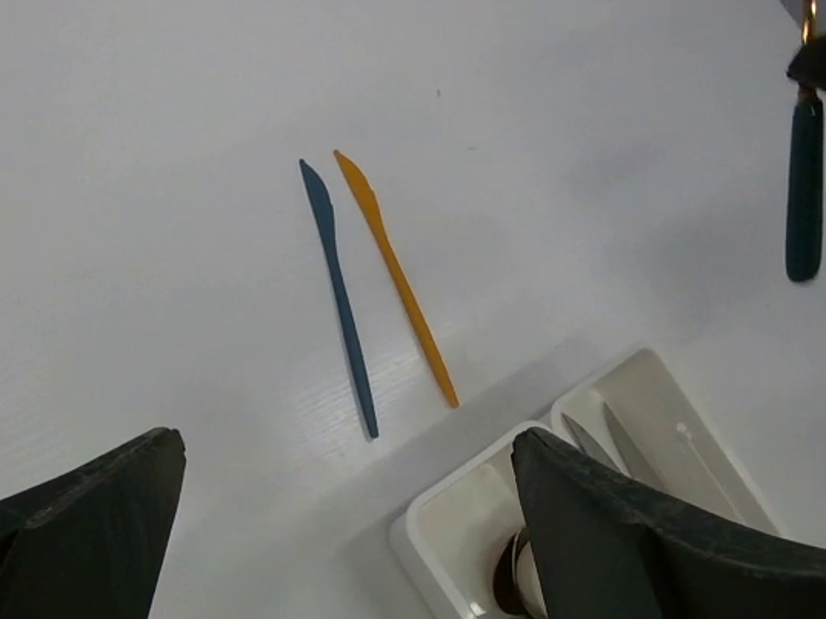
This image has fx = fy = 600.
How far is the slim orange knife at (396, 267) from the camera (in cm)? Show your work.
Real size ≈ 18.1 cm
Opposite edges: (347, 157), (458, 404)
Size in the image = sqrt((458 - 347)^2 + (404 - 157)^2) = 271 px
Distance from the camera = focal length * real size / size in the image = 600 * 18.1 / 271 = 40.1 cm
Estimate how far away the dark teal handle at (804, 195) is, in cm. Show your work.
Real size ≈ 8.8 cm
Opposite edges: (803, 281), (806, 91)
Size in the image = sqrt((806 - 803)^2 + (281 - 91)^2) = 190 px
Distance from the camera = focal length * real size / size in the image = 600 * 8.8 / 190 = 27.8 cm
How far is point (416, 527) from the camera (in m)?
0.28
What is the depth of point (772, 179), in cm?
52.8
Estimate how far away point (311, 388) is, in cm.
34.8
